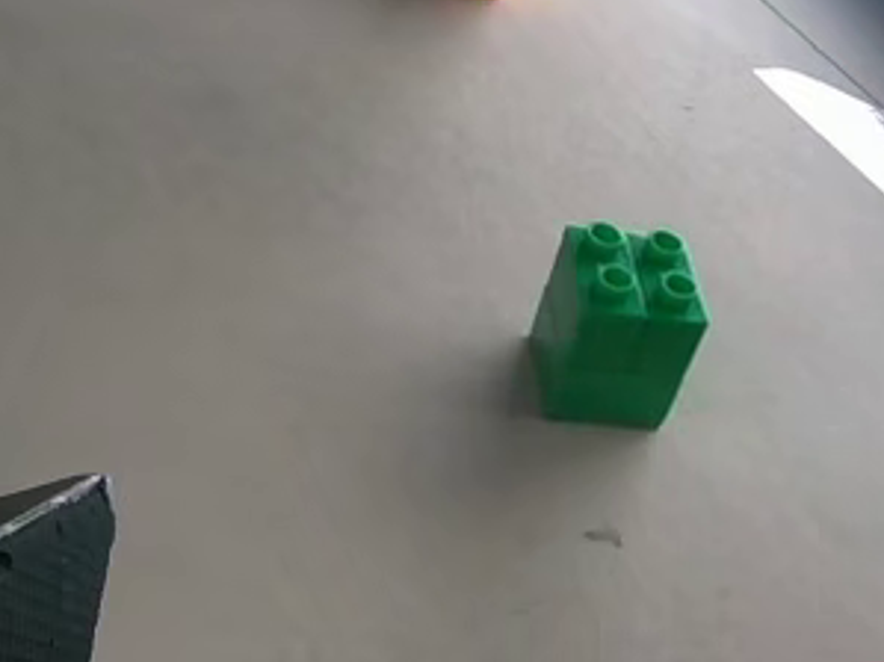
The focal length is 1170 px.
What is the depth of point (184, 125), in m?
0.34
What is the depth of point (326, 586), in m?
0.24
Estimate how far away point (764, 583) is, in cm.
26.3
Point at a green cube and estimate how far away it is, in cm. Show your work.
Location: (622, 320)
Endpoints: (606, 422), (632, 235)
Apparent size = √((632 − 606)² + (422 − 235)²) = 189 px
Actual size ≈ 4.6 cm
Distance from the camera = focal length × actual size ÷ apparent size = 1170 × 4.6 ÷ 189 = 28.5 cm
